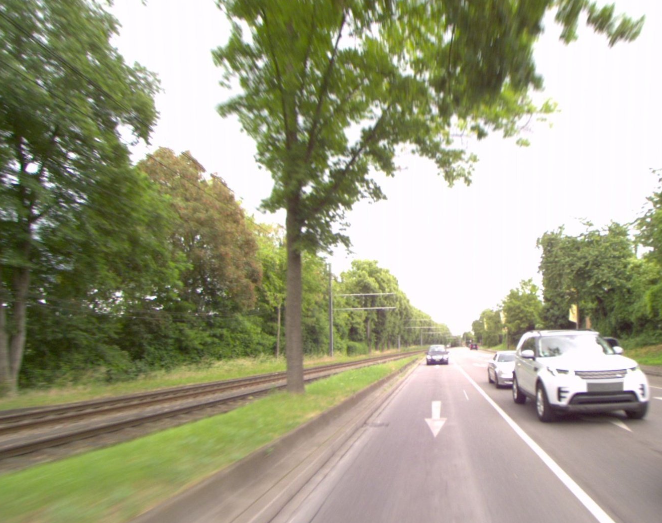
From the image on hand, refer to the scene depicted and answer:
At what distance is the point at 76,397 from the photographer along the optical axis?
17972mm

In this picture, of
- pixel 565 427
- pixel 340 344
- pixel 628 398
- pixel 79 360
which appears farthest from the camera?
pixel 340 344

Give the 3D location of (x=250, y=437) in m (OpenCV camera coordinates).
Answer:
(-1.09, 2.46, 6.48)

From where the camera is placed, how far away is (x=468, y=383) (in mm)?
17936

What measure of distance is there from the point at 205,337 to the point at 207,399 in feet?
37.8

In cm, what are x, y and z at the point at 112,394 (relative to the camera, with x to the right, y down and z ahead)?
(-784, 505, 1854)

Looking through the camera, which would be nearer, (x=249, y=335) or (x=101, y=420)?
(x=101, y=420)

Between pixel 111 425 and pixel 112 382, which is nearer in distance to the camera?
pixel 111 425

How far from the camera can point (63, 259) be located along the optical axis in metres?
22.7

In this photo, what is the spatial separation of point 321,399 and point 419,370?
1948 centimetres

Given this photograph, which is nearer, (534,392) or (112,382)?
(534,392)

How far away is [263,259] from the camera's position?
3878 centimetres

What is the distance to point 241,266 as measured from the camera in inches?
1242

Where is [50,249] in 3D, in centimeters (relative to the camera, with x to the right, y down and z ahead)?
(-1014, -17, 2045)

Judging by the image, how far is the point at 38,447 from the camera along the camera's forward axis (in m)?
9.47

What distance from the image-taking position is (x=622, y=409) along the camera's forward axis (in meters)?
6.94

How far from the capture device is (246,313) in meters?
38.0

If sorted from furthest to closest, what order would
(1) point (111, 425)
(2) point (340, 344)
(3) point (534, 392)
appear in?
1. (2) point (340, 344)
2. (1) point (111, 425)
3. (3) point (534, 392)

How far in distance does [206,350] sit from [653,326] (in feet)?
100

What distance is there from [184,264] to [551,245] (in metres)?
29.8

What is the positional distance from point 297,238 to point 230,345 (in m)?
24.0

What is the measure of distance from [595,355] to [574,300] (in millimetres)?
32303

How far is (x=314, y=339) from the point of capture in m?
50.3
